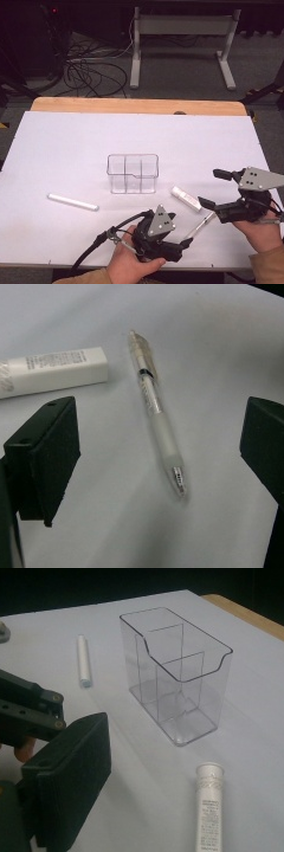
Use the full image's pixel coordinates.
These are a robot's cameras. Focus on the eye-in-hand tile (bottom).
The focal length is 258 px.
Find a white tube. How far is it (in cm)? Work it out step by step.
Location: (206, 804)
Edges: (198, 807), (222, 807)
Span in the image = 222 - 198 = 24 px
Real span ≈ 1.9 cm
Depth = focal length · real span / span in the image = 258 · 1.9 / 24 = 20.4 cm
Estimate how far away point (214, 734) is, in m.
0.30
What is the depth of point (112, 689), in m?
0.35
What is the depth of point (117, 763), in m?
0.26
